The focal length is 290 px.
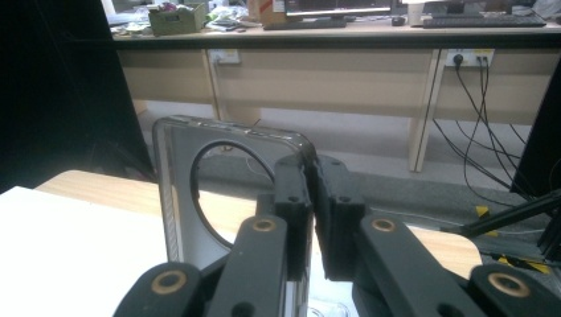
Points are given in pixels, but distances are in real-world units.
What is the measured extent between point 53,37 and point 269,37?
915mm

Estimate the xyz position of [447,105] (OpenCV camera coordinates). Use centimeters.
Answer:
(81.4, -26.2, 139.0)

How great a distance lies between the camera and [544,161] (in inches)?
42.72

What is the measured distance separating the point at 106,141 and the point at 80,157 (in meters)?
0.157

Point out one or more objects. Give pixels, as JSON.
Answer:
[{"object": "phone case", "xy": [176, 198]}]

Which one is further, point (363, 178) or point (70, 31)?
point (363, 178)

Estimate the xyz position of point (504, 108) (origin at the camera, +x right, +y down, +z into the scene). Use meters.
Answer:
(1.033, -0.230, 1.313)

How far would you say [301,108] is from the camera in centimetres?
170.0

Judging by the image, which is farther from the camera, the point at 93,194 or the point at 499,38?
the point at 499,38

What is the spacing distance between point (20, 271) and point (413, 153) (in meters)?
1.656

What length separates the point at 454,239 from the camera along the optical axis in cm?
38.9

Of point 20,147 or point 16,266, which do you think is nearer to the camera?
point 16,266

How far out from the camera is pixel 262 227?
0.071m

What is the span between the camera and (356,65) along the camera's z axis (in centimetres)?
145.2

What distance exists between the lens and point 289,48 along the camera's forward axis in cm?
141.5

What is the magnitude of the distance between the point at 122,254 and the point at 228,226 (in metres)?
0.149

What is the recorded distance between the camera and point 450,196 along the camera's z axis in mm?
1462

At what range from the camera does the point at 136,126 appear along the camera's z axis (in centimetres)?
141.5
